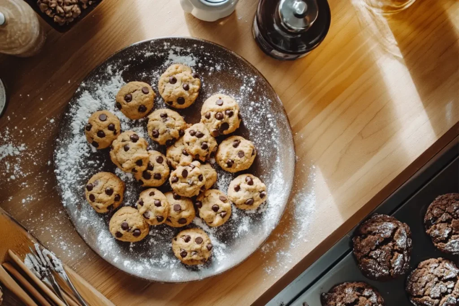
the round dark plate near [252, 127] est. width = 295 mm.
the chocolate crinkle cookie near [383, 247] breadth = 72 mm.
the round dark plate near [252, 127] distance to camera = 761 mm.
